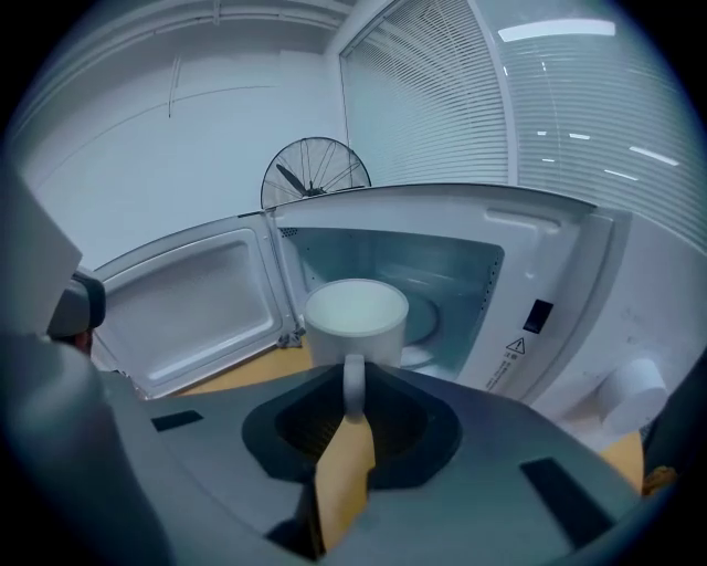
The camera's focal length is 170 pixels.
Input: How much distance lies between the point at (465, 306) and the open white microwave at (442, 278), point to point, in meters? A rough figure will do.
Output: 0.09m
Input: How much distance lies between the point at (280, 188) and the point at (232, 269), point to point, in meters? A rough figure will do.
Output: 0.99m
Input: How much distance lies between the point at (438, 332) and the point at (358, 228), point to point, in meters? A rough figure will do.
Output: 0.22m
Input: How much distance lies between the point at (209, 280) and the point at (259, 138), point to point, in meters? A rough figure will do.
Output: 1.32m
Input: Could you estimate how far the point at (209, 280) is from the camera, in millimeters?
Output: 208mm
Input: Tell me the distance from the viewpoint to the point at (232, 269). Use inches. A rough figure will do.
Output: 9in
